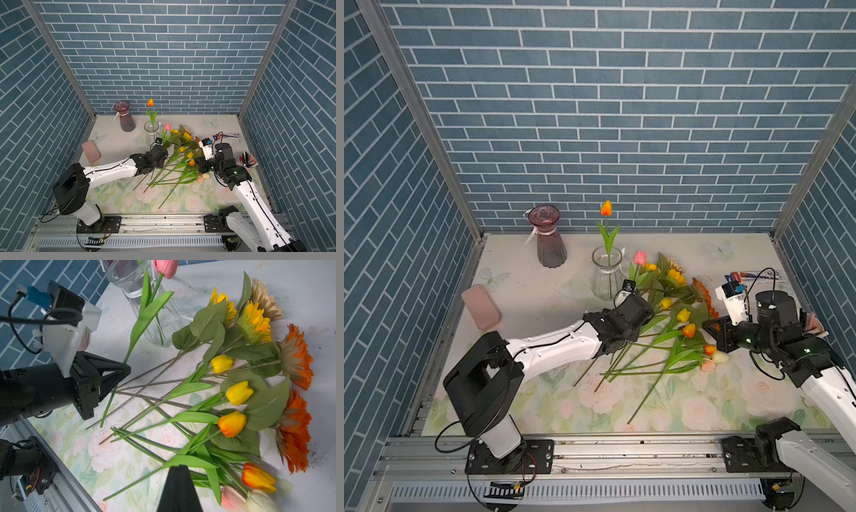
Do you think the pink-budded artificial tulip at 143,318 or the spot at 169,428 is closer to the camera?
(1) the spot at 169,428 (2) the pink-budded artificial tulip at 143,318
Answer: 2
whats closer to the camera the spot at 253,472 or the spot at 167,462
(1) the spot at 167,462 (2) the spot at 253,472
Answer: 2
Estimate how far from the lens the spot at 247,296 is.
(1) 412 mm (2) 287 mm
Answer: 2
What's the camera's distance to the spot at 76,398?
(1) 44 mm (2) 200 mm (3) 94 mm
Answer: 2
